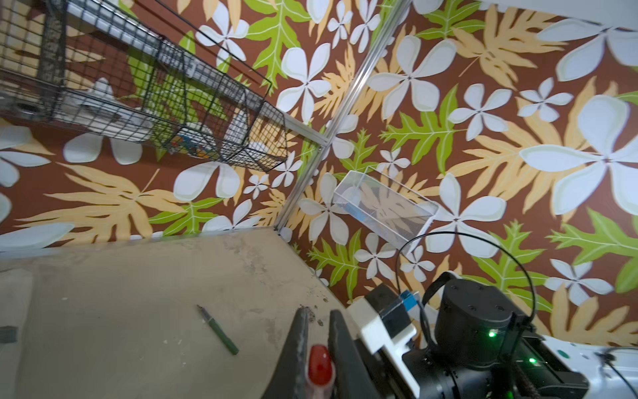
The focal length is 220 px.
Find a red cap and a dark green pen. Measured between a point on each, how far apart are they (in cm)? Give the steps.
Red cap: pixel (320, 367), depth ≈ 7.0 cm
Dark green pen: pixel (209, 319), depth ≈ 44.5 cm
Gap in the image plane ≈ 27.9 cm
Depth gap = 44.5 - 7.0 = 37.5 cm
Total distance = √(gap in the image plane² + depth gap²) = √(27.9² + 37.5²) = 46.7 cm
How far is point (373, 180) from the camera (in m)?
0.768
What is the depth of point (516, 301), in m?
0.563
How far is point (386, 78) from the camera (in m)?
0.768
